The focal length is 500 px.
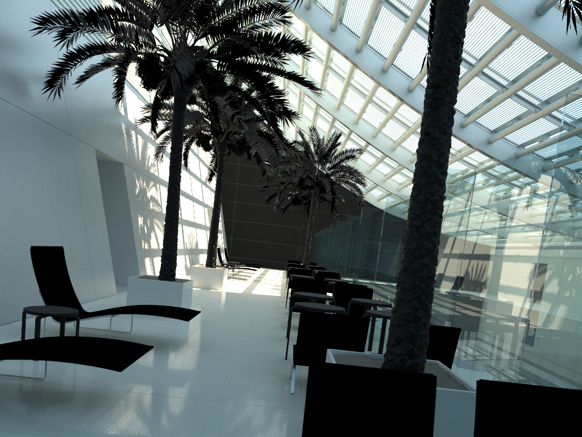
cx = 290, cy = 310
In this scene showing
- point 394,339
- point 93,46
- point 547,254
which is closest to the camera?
point 547,254

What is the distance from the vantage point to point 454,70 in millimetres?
3633

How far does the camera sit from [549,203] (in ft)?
10.6

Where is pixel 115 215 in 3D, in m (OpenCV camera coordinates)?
(-4.65, -2.53, 13.13)

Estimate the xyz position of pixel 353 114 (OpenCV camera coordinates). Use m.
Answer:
(2.61, -8.25, 20.80)

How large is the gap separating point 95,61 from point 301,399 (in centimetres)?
1061

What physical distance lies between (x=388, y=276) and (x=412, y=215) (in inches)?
207

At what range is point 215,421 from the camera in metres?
4.09

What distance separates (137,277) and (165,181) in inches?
357

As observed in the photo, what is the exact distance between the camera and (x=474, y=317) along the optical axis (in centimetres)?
555

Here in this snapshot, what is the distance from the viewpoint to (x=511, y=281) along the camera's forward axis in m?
4.74

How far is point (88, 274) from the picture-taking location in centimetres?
995

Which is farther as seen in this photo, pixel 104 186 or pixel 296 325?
pixel 104 186

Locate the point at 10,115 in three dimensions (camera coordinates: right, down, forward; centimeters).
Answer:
(-431, -300, 761)

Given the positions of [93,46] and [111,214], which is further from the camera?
[111,214]

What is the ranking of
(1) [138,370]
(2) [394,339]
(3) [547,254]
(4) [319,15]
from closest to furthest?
(3) [547,254] → (2) [394,339] → (1) [138,370] → (4) [319,15]

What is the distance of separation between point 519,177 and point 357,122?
16966 mm

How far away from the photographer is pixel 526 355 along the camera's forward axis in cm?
336

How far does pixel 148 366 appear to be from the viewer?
5541mm

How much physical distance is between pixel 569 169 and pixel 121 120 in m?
12.6

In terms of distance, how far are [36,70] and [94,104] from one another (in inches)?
106

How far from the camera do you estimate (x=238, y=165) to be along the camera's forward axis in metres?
33.2

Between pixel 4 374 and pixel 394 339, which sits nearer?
pixel 394 339
